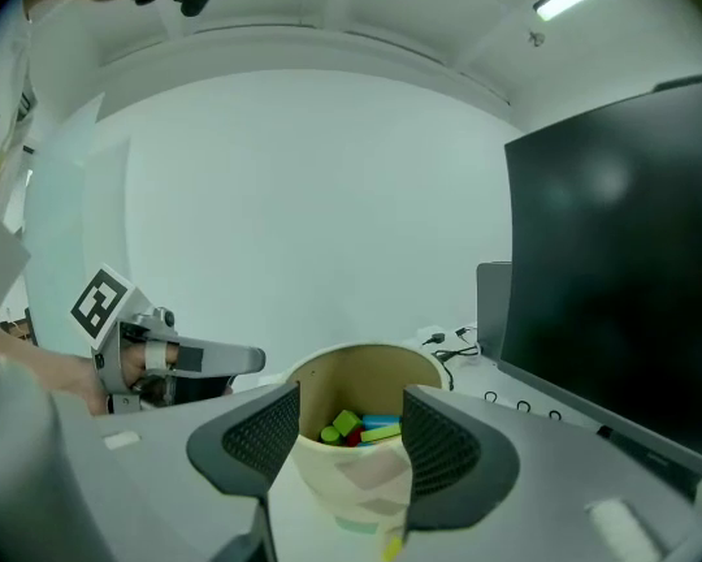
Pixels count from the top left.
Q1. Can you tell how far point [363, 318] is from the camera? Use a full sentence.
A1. Point [363, 318] has a depth from the camera of 57.6 centimetres.

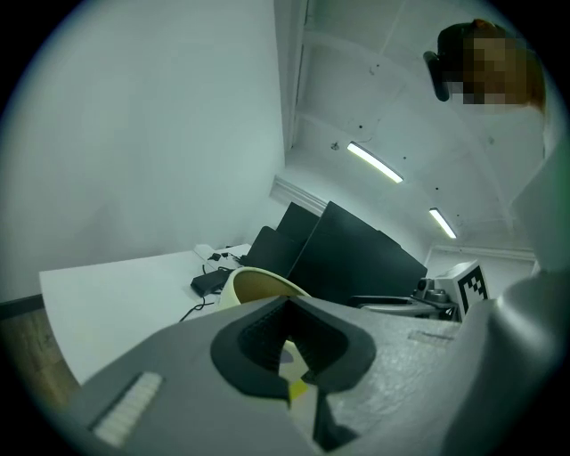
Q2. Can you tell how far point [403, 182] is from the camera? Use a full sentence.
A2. Point [403, 182] has a depth from the camera of 239.9 centimetres.

